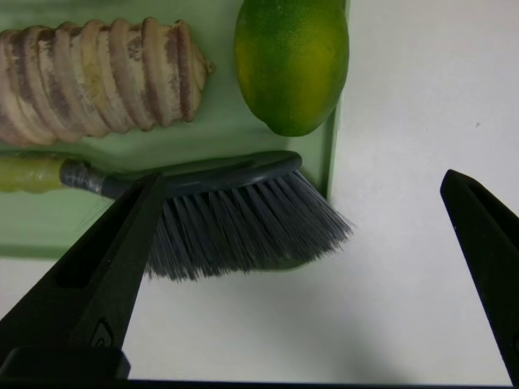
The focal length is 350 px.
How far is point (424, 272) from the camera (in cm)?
28.8
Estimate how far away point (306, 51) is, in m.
0.17
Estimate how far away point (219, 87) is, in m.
0.24
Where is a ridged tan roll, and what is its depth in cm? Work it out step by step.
Location: (66, 82)
Endpoints: (78, 26), (89, 135)
Span in the image = √((89 - 78)² + (135 - 26)²) = 110 px
Physical span ≈ 6.3 cm
Depth = focal length × physical span / span in the image = 350 × 6.3 / 110 = 20.0 cm
